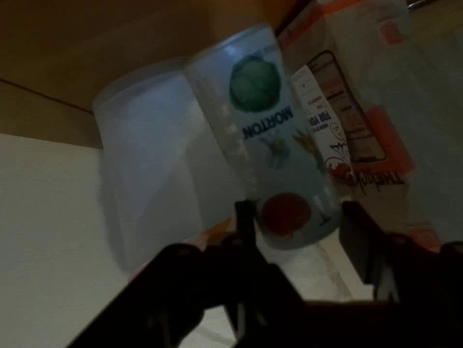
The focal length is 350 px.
**Question:** the small white container @ (268, 140), width
(in cm)
**Answer:** Width-wise, the small white container @ (268, 140) comes in at 3.9cm.

**Question:** Where along the depth axis is the small white container @ (268, 140), counting from the camera? (in cm)
**Answer:** The camera is separated from the small white container @ (268, 140) by 14.7cm.

